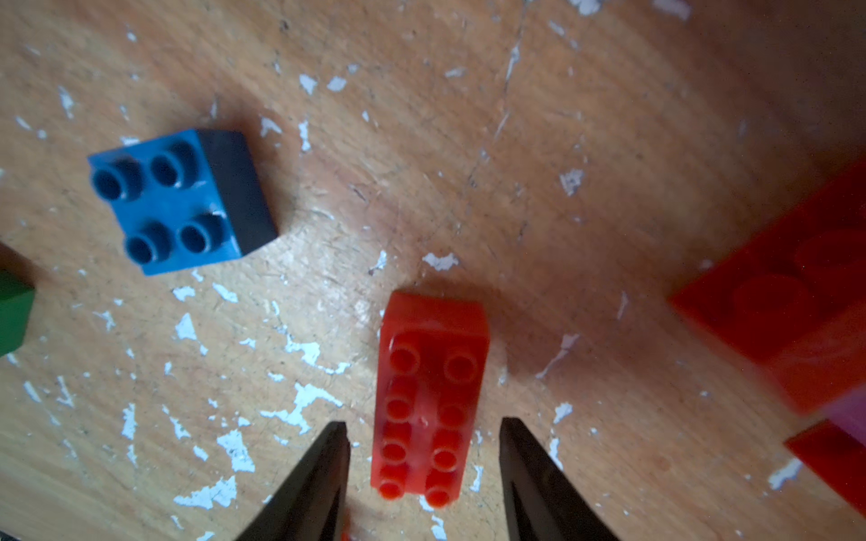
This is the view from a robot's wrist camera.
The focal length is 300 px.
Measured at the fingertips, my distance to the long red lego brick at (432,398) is 1.6 centimetres.
